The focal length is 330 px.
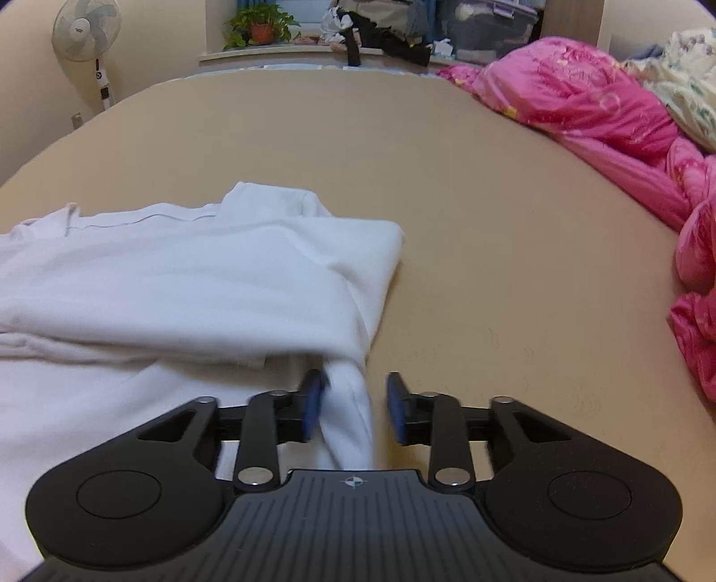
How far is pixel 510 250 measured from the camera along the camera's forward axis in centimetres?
28.4

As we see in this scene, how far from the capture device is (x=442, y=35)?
1596 mm

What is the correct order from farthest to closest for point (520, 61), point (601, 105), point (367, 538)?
point (520, 61) > point (601, 105) > point (367, 538)

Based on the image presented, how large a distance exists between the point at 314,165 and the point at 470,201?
7.10 inches

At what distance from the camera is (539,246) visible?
297 millimetres

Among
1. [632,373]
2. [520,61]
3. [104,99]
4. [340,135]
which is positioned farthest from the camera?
[104,99]

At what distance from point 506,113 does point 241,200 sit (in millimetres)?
850

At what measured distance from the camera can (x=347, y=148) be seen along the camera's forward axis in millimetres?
416

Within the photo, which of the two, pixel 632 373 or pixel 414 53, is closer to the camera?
pixel 632 373

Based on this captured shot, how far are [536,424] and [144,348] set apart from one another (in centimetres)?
16.2

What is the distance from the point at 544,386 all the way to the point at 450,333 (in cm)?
7.0

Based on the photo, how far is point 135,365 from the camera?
14.0 centimetres

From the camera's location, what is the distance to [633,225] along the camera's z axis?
0.40 m

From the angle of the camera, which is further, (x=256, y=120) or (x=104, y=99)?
(x=104, y=99)

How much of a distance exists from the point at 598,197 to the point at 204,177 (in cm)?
59.4

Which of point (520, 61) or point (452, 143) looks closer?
point (452, 143)

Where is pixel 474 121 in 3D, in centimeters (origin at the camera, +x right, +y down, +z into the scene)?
(25.7, -39.5, 64.3)

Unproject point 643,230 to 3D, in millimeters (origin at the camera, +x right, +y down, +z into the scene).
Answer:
(473, -116, 401)

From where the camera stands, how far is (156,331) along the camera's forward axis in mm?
134

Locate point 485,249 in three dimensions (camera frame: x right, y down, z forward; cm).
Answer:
(11.2, -4.5, 28.0)

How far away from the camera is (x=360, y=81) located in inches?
33.68

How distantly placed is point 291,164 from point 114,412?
323mm

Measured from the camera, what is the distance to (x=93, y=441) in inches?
4.33
